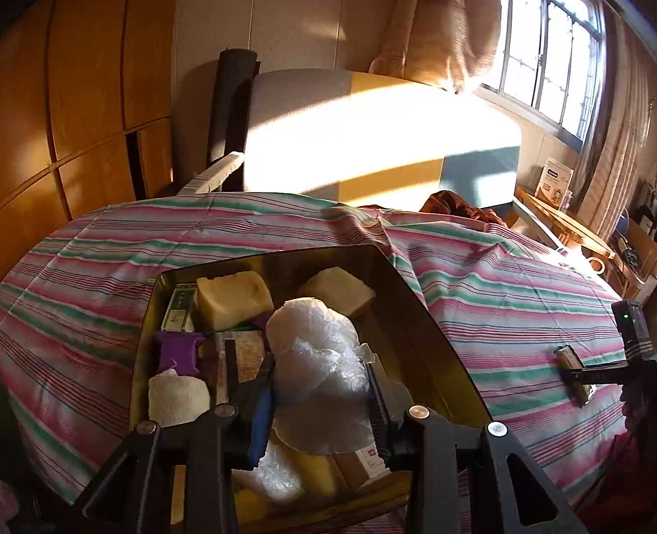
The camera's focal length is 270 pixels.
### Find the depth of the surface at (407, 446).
About 2.5 in.

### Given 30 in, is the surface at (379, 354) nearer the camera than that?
Yes.

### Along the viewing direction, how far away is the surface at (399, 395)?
It's about 3.4 in away.

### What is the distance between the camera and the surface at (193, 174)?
Approximately 49.0 in.

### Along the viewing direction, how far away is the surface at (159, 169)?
Approximately 40.4 in.

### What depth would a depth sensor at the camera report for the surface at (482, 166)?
35.6 in from the camera.

